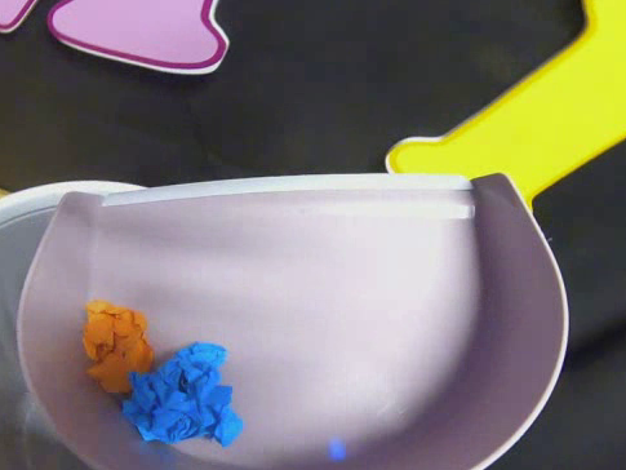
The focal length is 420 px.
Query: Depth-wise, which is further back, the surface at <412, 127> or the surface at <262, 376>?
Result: The surface at <412, 127>
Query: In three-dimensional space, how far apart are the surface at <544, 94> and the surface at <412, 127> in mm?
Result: 114 millimeters
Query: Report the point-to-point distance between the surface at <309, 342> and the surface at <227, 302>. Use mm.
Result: 37 millimeters
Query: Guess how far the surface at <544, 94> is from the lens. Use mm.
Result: 272 millimeters
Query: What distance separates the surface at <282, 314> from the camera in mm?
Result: 156 millimeters
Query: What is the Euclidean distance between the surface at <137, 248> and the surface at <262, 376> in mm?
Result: 82 millimeters
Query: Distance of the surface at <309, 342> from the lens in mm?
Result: 150 millimeters
